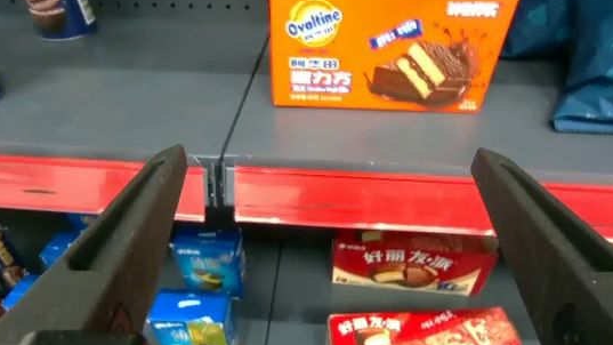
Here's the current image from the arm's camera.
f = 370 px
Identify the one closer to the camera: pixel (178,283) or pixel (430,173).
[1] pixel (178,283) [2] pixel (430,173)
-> 2
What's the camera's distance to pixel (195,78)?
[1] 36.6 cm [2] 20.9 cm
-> 1
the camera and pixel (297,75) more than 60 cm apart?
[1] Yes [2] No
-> 2
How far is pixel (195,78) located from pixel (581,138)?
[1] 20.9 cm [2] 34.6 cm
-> 2
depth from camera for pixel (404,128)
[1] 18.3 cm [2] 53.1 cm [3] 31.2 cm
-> 3
